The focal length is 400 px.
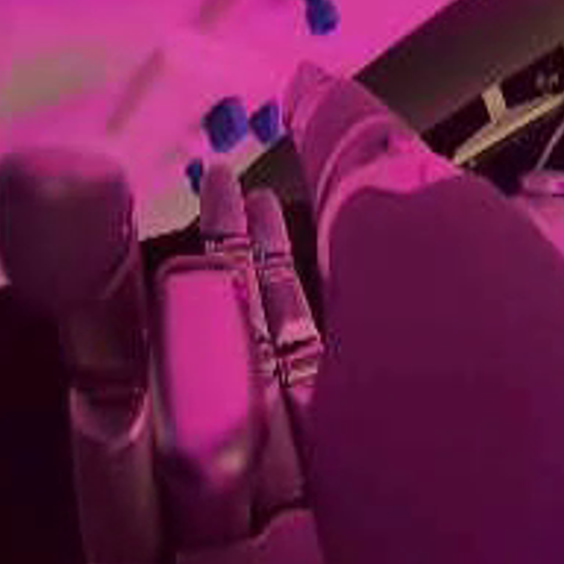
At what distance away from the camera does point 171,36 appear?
150 millimetres

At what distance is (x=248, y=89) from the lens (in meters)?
0.217

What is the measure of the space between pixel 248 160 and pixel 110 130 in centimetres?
15.6

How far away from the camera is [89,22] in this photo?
121 mm

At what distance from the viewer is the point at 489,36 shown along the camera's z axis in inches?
12.89

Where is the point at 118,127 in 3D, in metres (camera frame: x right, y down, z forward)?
(-0.084, -0.060, 0.190)

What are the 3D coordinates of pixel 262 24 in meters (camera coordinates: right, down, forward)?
(-0.012, -0.094, 0.169)

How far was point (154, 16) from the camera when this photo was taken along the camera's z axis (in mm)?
135

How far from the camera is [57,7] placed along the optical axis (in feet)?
0.351

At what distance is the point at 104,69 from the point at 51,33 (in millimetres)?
33

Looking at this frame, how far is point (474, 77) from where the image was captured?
1.474 feet

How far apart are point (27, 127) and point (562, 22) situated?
21.24 inches

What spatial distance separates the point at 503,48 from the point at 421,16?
0.235 m

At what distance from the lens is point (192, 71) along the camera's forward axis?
0.180 metres

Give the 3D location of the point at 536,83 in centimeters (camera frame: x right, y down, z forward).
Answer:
(95.4, -62.7, 123.4)

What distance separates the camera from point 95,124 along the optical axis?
17.7 centimetres
